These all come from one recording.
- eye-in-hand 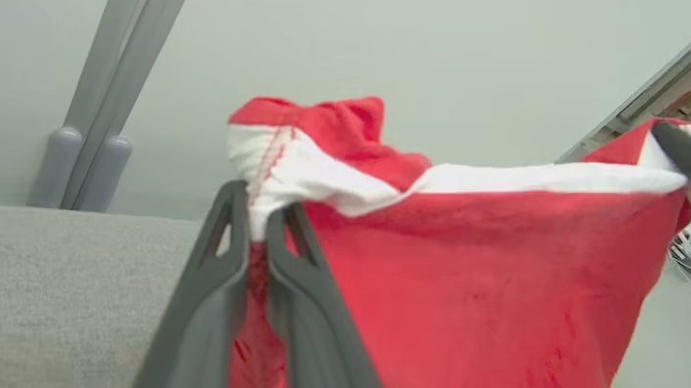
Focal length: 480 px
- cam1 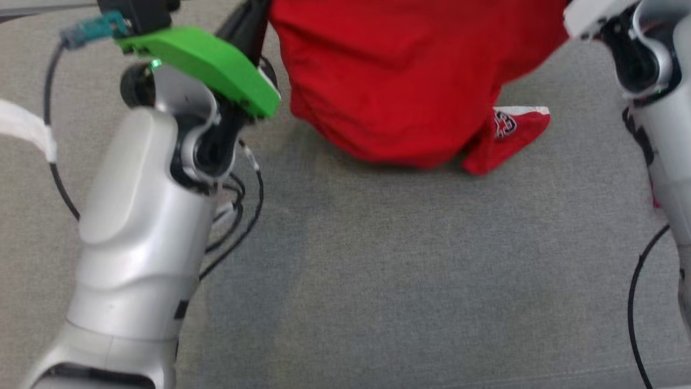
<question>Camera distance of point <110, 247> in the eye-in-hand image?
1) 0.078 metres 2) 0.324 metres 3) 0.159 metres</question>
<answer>2) 0.324 metres</answer>
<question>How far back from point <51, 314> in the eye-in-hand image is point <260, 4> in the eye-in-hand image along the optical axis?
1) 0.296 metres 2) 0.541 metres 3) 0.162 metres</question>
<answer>1) 0.296 metres</answer>
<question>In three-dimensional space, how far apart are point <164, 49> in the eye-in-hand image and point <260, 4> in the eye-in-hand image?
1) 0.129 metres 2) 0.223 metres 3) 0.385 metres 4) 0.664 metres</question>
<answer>1) 0.129 metres</answer>
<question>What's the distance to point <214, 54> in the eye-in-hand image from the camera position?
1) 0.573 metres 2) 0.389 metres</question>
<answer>1) 0.573 metres</answer>
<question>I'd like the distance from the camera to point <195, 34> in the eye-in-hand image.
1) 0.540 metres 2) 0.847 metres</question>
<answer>1) 0.540 metres</answer>
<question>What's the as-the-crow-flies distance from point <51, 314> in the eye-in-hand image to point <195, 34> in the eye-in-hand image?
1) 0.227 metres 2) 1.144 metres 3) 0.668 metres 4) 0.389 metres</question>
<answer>4) 0.389 metres</answer>
